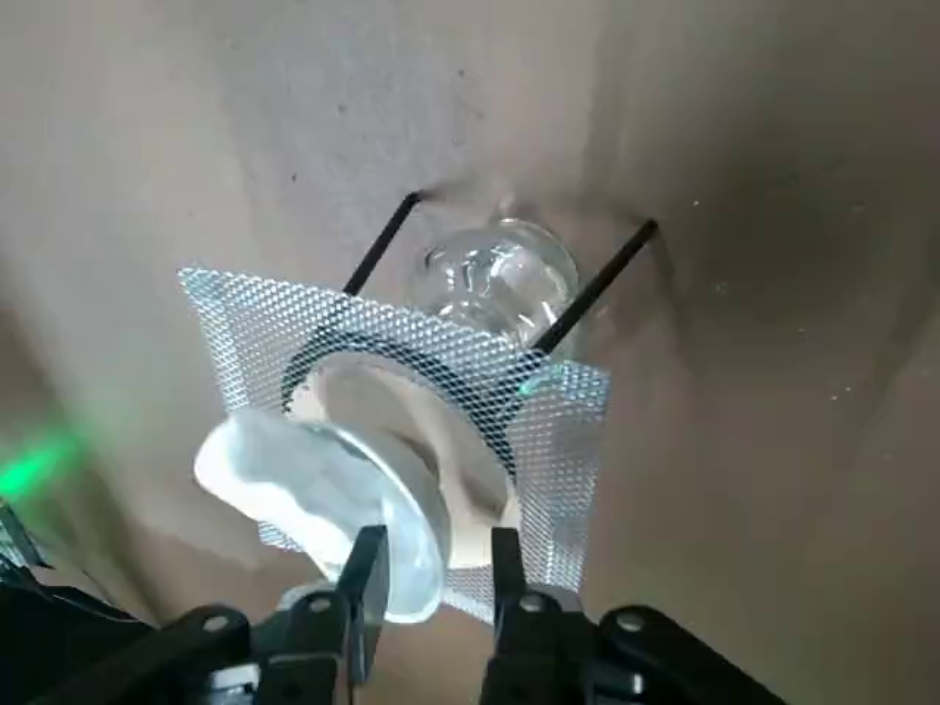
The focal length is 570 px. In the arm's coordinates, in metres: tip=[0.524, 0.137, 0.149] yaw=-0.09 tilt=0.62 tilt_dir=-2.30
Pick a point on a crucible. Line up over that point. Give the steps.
Crucible: pixel (414, 517)
Where the gripper would land: (440, 553)
Error right in the image ≈ -0.007 m
Error up in the image ≈ 0.011 m
Image right, in the arm's axes = (cos(yaw), sin(yaw)) = (cos(-0.09), sin(-0.09)) = (0.996, -0.090)
Image up, in the arm's axes = (-sin(yaw), cos(yaw)) = (0.090, 0.996)
Move = error right × image right + error up × image up = -0.007 × (0.996, -0.090) + 0.011 × (0.090, 0.996) = (-0.006, 0.012) m
Target = tip + move = (0.524, 0.137) + (-0.006, 0.012) = (0.518, 0.149) m
Length of the move = √((-0.006)² + 0.012²) = 0.013 m
Lined up before the move (within 0.02 m)? 0.013 < 0.02, so yes
